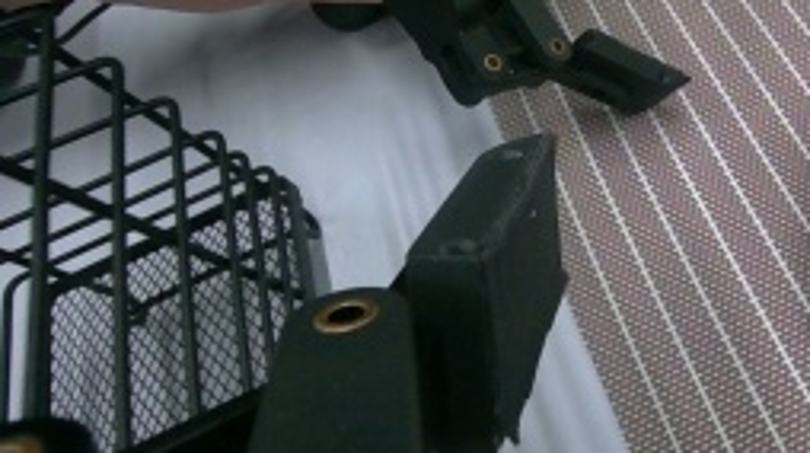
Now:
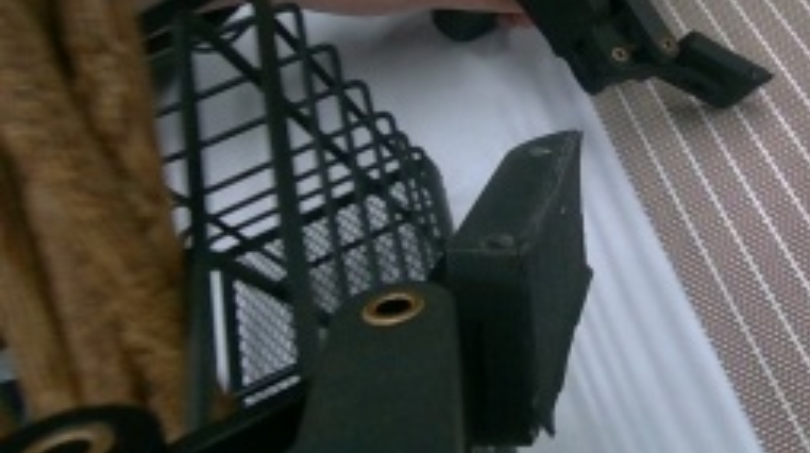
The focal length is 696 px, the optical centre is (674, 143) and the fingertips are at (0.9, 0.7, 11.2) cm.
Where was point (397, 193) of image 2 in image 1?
[262, 212]
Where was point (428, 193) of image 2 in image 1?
[287, 214]
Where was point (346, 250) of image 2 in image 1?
[194, 282]
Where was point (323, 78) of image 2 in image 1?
[125, 96]
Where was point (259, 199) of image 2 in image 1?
[85, 226]
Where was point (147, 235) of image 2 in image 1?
out of view
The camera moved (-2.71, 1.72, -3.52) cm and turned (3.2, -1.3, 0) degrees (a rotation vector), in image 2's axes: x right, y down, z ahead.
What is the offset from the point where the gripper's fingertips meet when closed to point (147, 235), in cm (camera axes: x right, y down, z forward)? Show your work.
Match in image 1: out of view, so can't triangulate
Estimated depth ≈ 8.7 cm
Right of the camera = (x - centre x) × depth / focal length = (147 - 674) × 8.7 / 696 = -6.6 cm
Down from the camera = (y - centre y) × depth / focal length = (235 - 143) × 8.7 / 696 = 1.1 cm
Offset = (right, down, depth) - fingertips = (-6.6, 1.1, 8.7) - (0.9, 0.7, 11.2) = (-7.5, 0.4, -2.5) cm
Between the fingers? no
